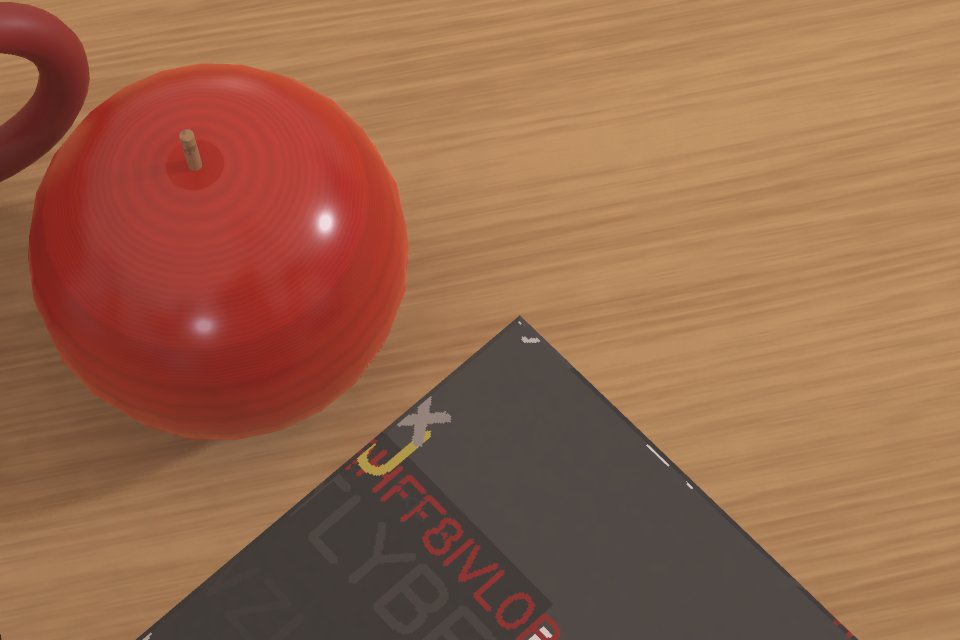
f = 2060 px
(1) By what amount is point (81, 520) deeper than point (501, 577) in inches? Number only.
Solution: 7.5
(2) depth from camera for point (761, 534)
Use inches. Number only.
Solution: 15.9
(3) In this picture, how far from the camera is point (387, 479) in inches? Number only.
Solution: 8.8
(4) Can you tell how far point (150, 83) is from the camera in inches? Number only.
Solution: 15.1
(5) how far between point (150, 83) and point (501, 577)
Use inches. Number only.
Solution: 7.5
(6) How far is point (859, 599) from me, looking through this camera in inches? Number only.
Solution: 15.7
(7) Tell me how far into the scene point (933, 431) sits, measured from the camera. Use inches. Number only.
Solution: 16.2
